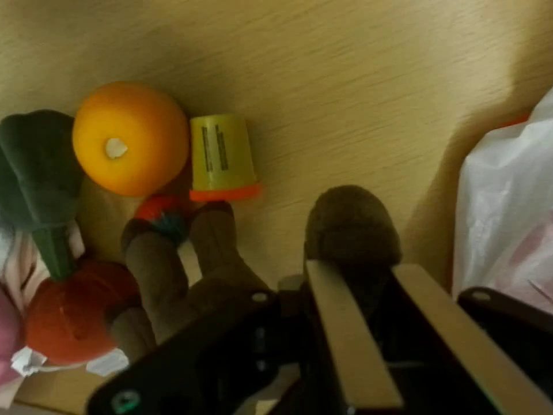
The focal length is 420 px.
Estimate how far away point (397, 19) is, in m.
0.28
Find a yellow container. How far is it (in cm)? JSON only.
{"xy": [225, 179], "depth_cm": 27.4}
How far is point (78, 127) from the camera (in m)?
0.26
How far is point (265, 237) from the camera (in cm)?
34.3
